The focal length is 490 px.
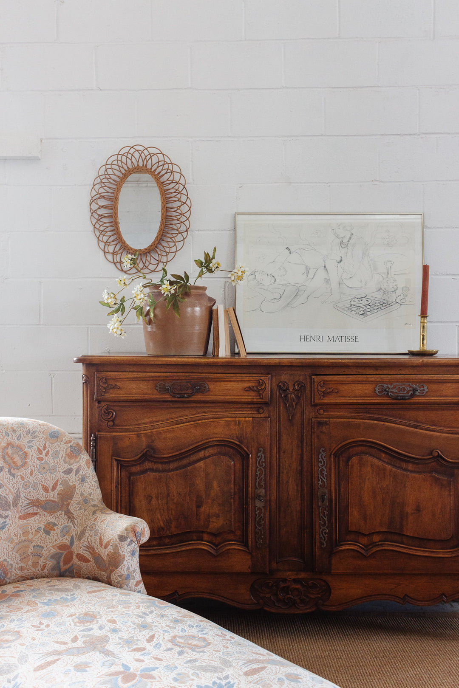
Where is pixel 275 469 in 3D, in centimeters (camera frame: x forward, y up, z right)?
(162, -41, 15)

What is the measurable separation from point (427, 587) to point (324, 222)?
4.63 ft

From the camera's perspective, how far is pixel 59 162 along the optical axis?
2113 millimetres

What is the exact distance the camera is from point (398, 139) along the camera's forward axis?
2.07 m

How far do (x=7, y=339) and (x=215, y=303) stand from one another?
3.02 feet

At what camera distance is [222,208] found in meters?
2.10

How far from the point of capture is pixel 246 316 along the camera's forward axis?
206 cm

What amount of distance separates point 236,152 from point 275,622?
1863 mm

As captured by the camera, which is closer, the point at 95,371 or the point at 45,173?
the point at 95,371

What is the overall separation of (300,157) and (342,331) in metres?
0.76

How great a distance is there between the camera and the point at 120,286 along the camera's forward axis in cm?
204

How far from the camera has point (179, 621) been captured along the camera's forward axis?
3.22ft

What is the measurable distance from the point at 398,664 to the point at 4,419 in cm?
143

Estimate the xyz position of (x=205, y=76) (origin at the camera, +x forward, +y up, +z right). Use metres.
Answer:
(2.08, 1.13, -0.10)

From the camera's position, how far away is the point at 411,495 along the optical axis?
162 centimetres

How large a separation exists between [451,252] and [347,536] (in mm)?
1243

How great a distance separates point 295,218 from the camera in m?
2.07

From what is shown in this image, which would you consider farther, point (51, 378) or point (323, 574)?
point (51, 378)

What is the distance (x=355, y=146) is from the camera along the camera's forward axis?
6.81ft

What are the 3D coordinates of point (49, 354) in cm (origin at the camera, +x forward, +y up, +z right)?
(212, -5, -78)
